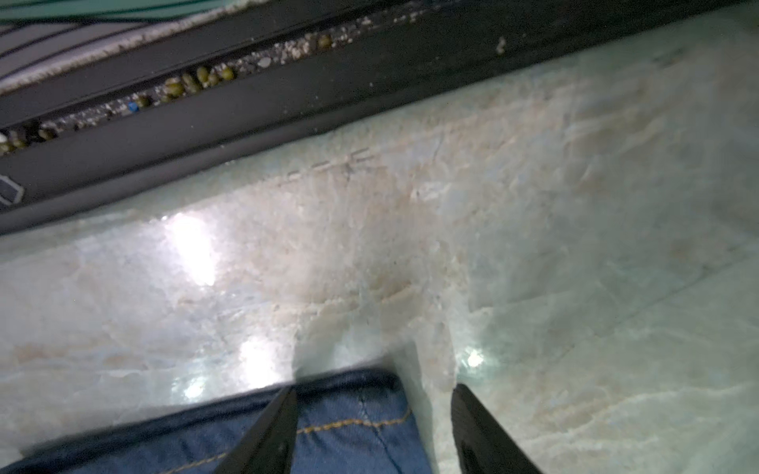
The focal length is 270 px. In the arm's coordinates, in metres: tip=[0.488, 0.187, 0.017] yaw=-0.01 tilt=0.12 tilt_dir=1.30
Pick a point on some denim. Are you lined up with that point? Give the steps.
Denim: at (357, 425)
Going straight down, the gripper lands at: (371, 397)
Gap right in the image: about -0.005 m
Gap up in the image: about -0.011 m
Image right, in the arm's axes = (cos(yaw), sin(yaw)) = (cos(-0.01), sin(-0.01)) = (1.000, -0.010)
Image up, in the arm's axes = (-sin(yaw), cos(yaw)) = (0.010, 1.000)
Move = gap right * image right + gap up * image up = -0.005 * (1.000, -0.010) + (-0.011) * (0.010, 1.000) = (-0.005, -0.011) m
New position = tip + move = (0.488, 0.187) + (-0.005, -0.011) = (0.483, 0.176) m
Length of the move = sqrt((-0.005)^2 + (-0.011)^2) = 0.012 m
Lined up (within 0.02 m)? 0.012 < 0.02, so yes
